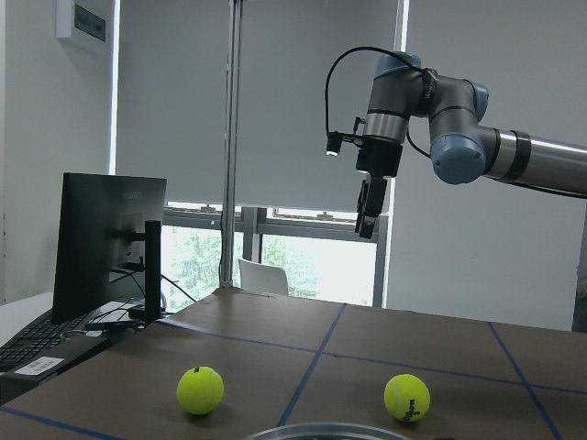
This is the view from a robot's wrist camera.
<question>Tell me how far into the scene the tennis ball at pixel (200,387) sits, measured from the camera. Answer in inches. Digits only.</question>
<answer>24.3</answer>
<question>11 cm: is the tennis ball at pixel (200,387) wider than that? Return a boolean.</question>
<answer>False</answer>
